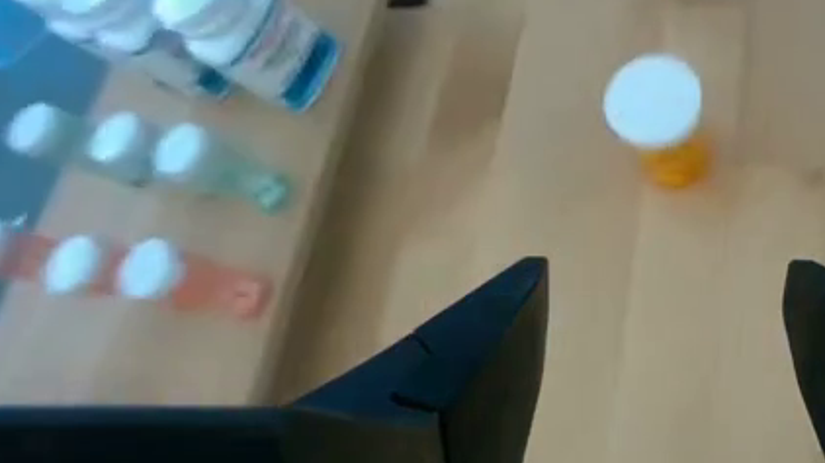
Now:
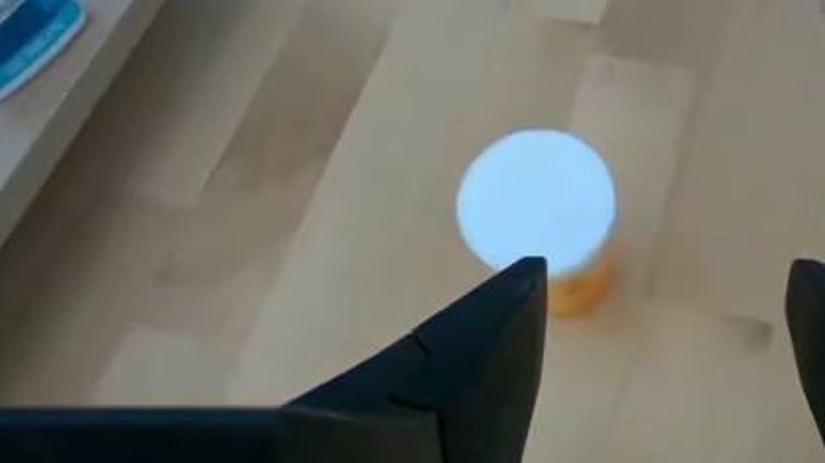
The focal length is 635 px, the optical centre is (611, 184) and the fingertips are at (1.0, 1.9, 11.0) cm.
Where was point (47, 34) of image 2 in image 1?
[326, 63]
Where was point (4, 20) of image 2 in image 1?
[306, 60]
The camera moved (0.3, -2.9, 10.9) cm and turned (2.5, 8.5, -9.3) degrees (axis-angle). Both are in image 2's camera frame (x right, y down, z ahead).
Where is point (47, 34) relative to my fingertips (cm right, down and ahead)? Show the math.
Match in image 1: (326, 63)
Lens distortion: small
With the camera's turn undone = (326, 63) rotated by (-2.5, -8.5, 9.3) degrees = (231, 27)
Parallax in x = 231 - 47 = 184 px
Pixels from centre = 231 - 611 = -380 px
Depth = (focal length · move right - pixels from centre · move ahead) / parallax = (635 · 0.3 - (-380) · 10.9) / 184 = (190.5 - (-4142)) / 184 = 4332.5 / 184 = 23.5 cm
Right of the camera ≈ -21.2 cm
Down from the camera ≈ -5.6 cm
Offset = (right, down, depth) - fingertips = (-21.2, -5.6, 23.5) - (1.0, 1.9, 11.0) = (-22.2, -7.5, 12.5) cm
Between the fingers? no
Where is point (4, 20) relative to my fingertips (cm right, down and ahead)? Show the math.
Match in image 1: (306, 60)
Lens distortion: small
With the camera's turn undone = (306, 60) rotated by (-2.5, -8.5, 9.3) degrees = (209, 20)
Parallax in x = 209 - 4 = 205 px
Pixels from centre = 209 - 611 = -402 px
Depth = (focal length · move right - pixels from centre · move ahead) / parallax = (635 · 0.3 - (-402) · 10.9) / 205 = (190.5 - (-4381.8)) / 205 = 4572.3 / 205 = 22.3 cm
Right of the camera ≈ -21.6 cm
Down from the camera ≈ -5.8 cm
Offset = (right, down, depth) - fingertips = (-21.6, -5.8, 22.3) - (1.0, 1.9, 11.0) = (-22.6, -7.7, 11.3) cm
Between the fingers? no
